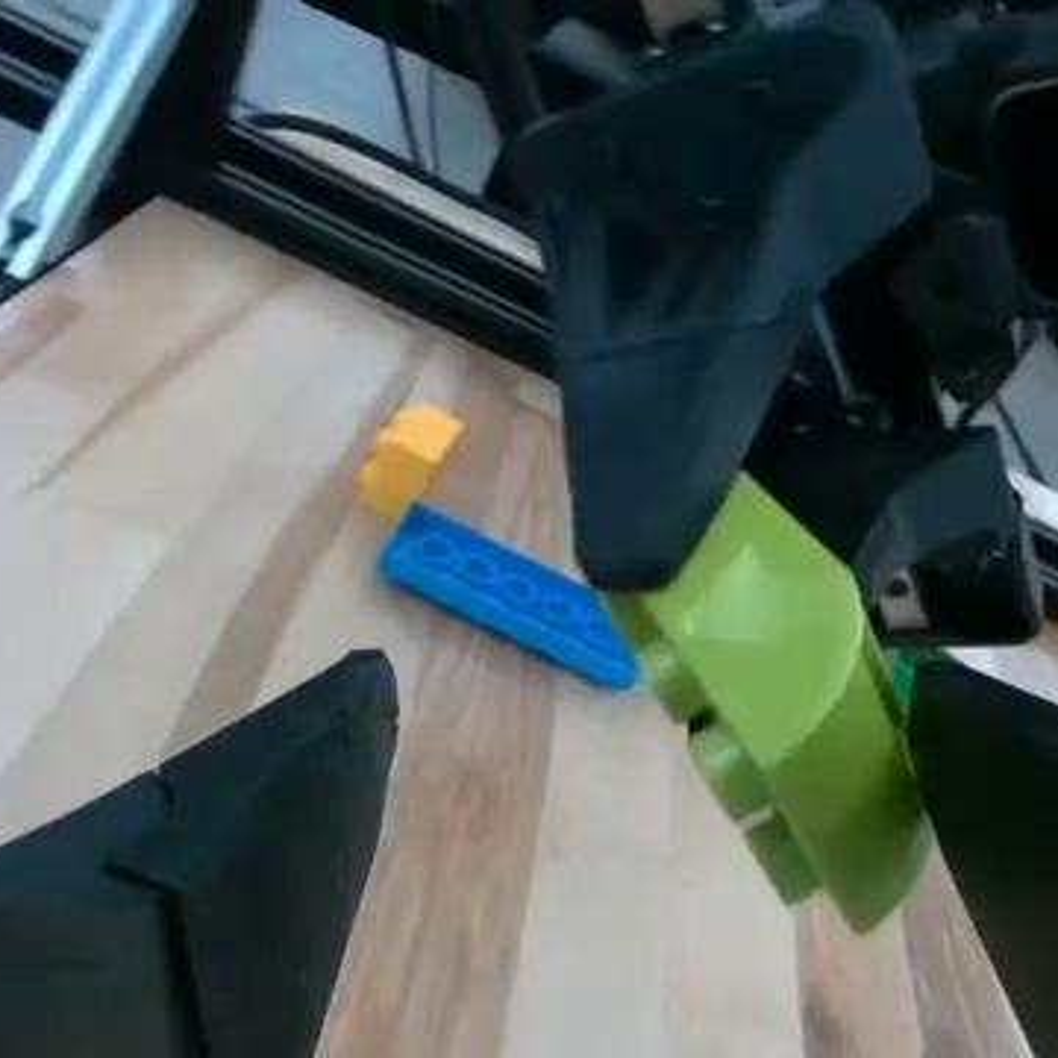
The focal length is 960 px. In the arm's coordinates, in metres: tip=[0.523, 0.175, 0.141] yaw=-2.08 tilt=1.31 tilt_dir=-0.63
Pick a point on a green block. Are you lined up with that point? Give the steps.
Green block: pixel (786, 706)
Spot straight below the gripper: (656, 695)
Error right in the image ≈ 0.006 m
Error up in the image ≈ -0.010 m
Image right, in the arm's axes = (cos(yaw), sin(yaw)) = (cos(-2.08), sin(-2.08)) = (-0.487, -0.873)
Image up, in the arm's axes = (-sin(yaw), cos(yaw)) = (0.873, -0.487)
Move = error right · image right + error up · image up = 0.006 · (-0.487, -0.873) + (-0.010) · (0.873, -0.487) = (-0.012, 0.000) m
New position = tip + move = (0.523, 0.175) + (-0.012, 0.000) = (0.511, 0.175) m
Length of the move = √((-0.012)² + 0.000²) = 0.012 m
Lined up (within 0.02 m)? 0.012 < 0.02, so yes
